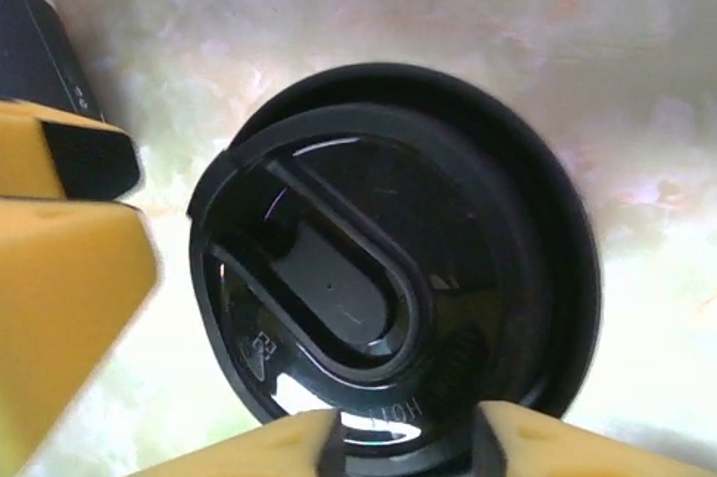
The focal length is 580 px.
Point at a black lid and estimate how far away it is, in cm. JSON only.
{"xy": [396, 264], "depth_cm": 9.6}
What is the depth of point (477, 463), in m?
0.09
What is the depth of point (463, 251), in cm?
9.3
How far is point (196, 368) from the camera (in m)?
0.29
